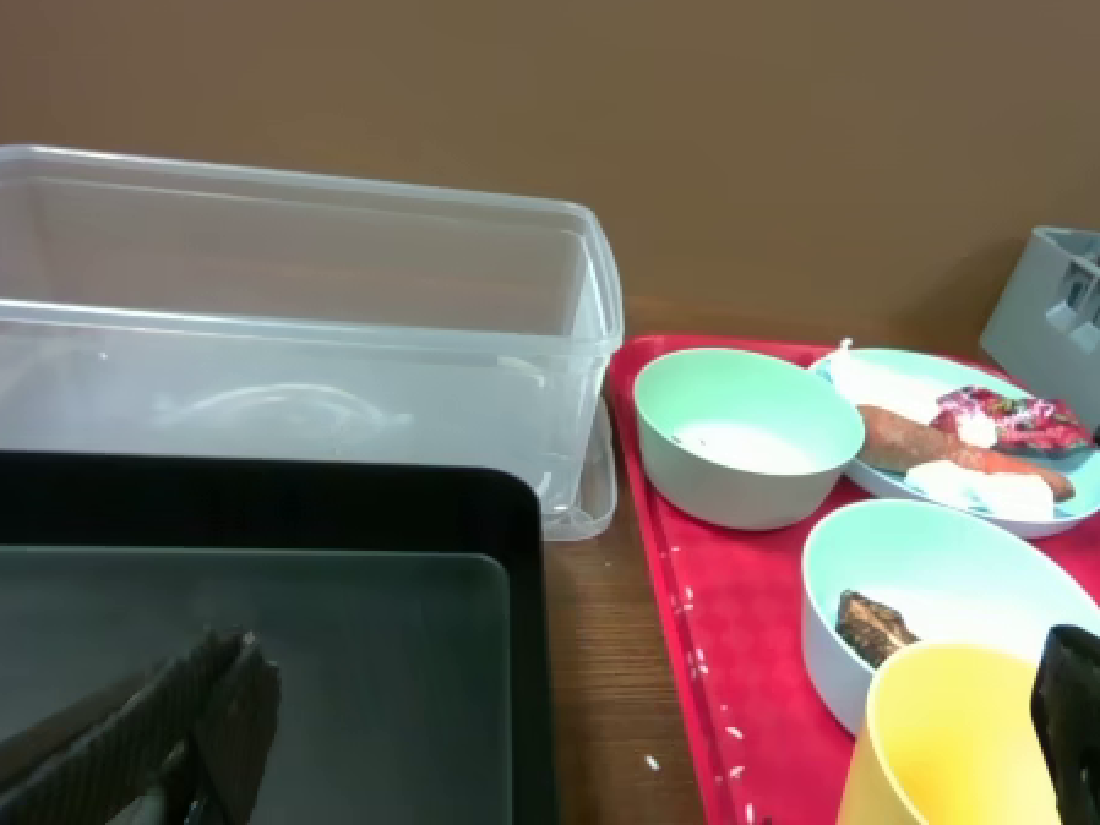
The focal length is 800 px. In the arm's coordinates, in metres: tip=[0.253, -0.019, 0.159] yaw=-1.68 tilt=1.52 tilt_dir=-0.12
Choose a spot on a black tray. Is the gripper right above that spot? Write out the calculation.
Black tray: pixel (62, 559)
Spot straight below the gripper: below the picture
Offset right in the picture ~ -0.205 m
Offset up in the picture ~ 0.168 m
Picture right, in the arm's axes = (cos(yaw), sin(yaw)) = (cos(-1.68), sin(-1.68)) = (-0.109, -0.994)
Picture up, in the arm's axes = (-sin(yaw), cos(yaw)) = (0.994, -0.109)
Move = offset right * picture right + offset up * picture up = -0.205 * (-0.109, -0.994) + 0.168 * (0.994, -0.109) = (0.189, 0.185) m
Target = tip + move = (0.253, -0.019) + (0.189, 0.185) = (0.442, 0.166) m
Distance to move = sqrt(0.189**2 + 0.185**2) = 0.264 m
Lined up (within 0.02 m)? 0.264 >= 0.02, so no
